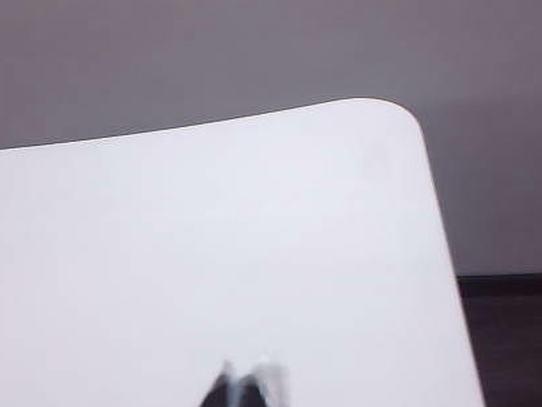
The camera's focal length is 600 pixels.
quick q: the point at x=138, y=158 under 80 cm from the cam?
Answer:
Yes
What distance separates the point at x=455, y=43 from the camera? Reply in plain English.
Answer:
The point at x=455, y=43 appears at a camera distance of 77 cm.
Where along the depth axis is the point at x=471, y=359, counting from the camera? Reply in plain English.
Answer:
From where the picture was taken, the point at x=471, y=359 is about 31 cm away.
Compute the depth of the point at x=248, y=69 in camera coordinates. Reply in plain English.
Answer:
From where the picture was taken, the point at x=248, y=69 is about 82 cm away.
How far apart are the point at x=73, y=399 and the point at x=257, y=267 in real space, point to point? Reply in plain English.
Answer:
A straight line from the point at x=73, y=399 to the point at x=257, y=267 would be 12 cm long.
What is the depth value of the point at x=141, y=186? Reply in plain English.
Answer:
Seen from the camera, the point at x=141, y=186 lies at a depth of 44 cm.
